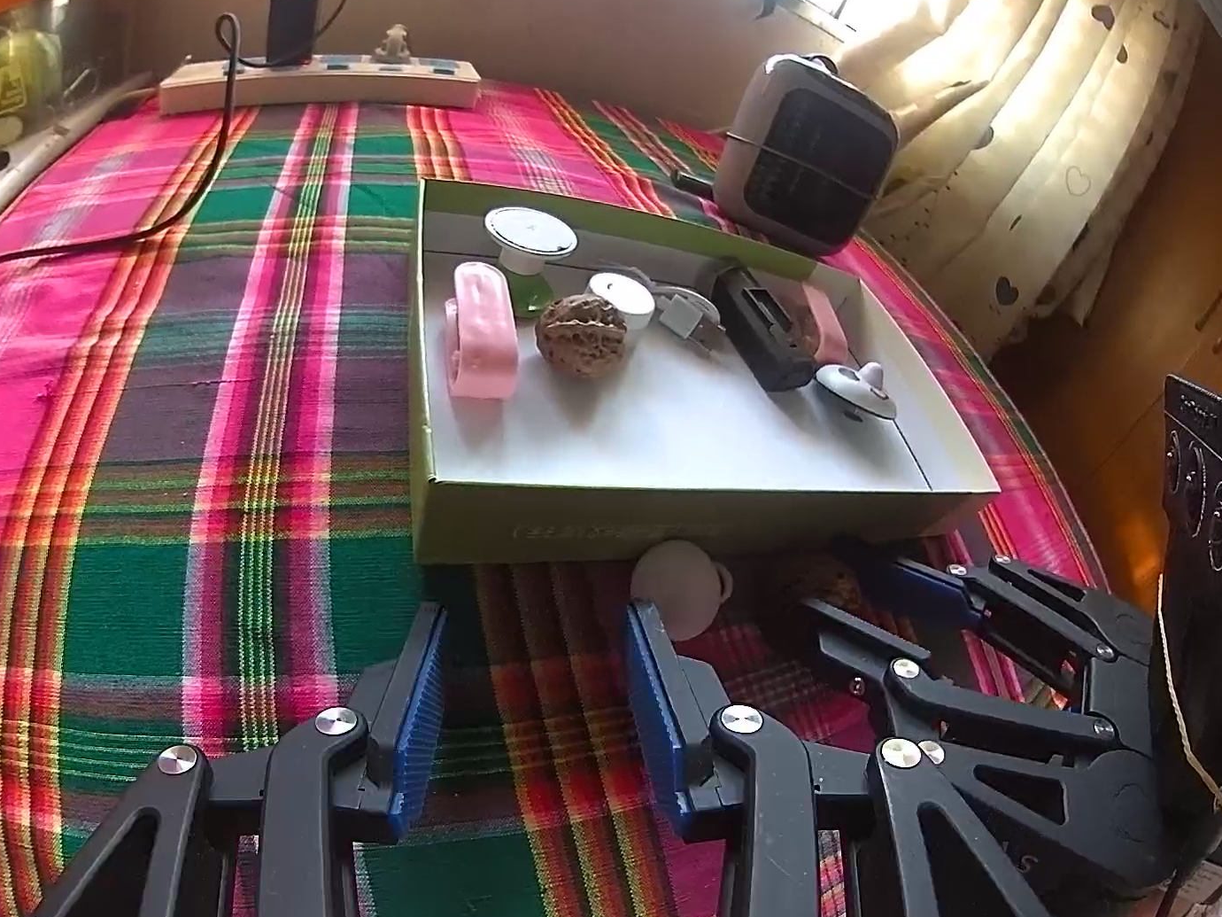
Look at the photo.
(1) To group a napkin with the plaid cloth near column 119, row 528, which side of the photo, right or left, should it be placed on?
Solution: left
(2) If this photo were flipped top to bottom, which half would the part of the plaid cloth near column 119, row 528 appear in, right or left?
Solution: left
